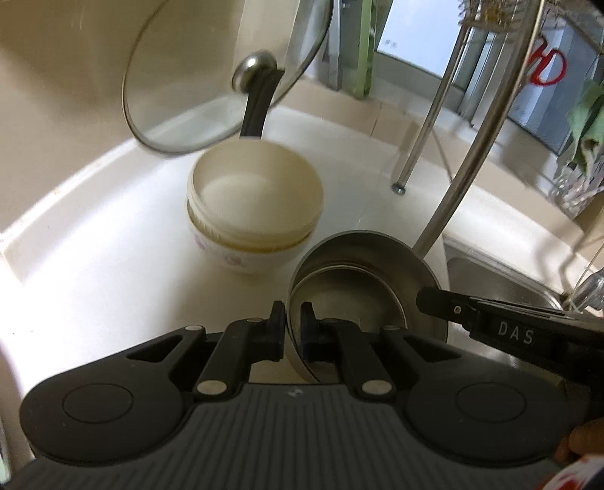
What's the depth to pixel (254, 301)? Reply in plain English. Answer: From the lens, pixel (254, 301) is about 25.6 centimetres away.
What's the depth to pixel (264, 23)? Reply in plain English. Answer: From the lens, pixel (264, 23) is about 39.3 centimetres away.
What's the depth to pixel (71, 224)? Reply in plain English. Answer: From the lens, pixel (71, 224) is about 23.7 centimetres away.
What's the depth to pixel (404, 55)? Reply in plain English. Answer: From the lens, pixel (404, 55) is about 49.5 centimetres away.
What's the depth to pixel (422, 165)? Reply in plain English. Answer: From the lens, pixel (422, 165) is about 47.5 centimetres away.
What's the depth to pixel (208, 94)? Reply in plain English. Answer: From the lens, pixel (208, 94) is about 42.1 centimetres away.
